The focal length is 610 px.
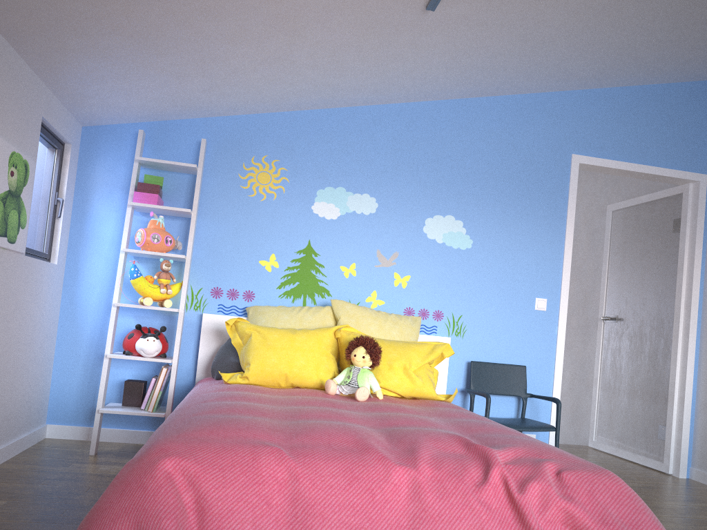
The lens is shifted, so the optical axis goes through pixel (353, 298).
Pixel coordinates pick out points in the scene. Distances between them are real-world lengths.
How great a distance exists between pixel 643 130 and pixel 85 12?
3587 millimetres

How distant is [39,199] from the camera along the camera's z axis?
3.25 m

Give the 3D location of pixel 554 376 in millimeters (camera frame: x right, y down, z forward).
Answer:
(1341, 519, 4074)

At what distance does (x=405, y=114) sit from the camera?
3973mm

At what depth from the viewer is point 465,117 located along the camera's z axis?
4.04m

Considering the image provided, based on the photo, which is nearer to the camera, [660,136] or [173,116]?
[173,116]

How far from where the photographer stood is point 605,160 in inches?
165

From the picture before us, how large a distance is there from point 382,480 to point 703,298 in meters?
3.51

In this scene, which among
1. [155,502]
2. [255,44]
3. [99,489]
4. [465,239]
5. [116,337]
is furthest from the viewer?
[465,239]

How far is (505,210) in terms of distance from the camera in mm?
4066

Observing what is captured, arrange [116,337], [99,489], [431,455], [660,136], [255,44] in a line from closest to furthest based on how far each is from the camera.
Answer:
1. [431,455]
2. [99,489]
3. [255,44]
4. [116,337]
5. [660,136]

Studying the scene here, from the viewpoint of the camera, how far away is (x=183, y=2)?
240cm

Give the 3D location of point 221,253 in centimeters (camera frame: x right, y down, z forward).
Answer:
(-81, -28, 375)

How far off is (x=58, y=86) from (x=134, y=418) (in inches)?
73.7

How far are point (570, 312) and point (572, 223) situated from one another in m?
2.12

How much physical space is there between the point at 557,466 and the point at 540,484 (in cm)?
16

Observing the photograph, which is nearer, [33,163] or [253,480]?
[253,480]

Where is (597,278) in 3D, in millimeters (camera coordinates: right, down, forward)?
(2248, -186, 5631)

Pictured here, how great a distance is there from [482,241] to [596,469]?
2.28m

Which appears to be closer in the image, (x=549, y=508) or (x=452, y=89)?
(x=549, y=508)

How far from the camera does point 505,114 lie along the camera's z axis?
4086mm

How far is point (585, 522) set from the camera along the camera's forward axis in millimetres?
1726

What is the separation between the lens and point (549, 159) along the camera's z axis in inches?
163
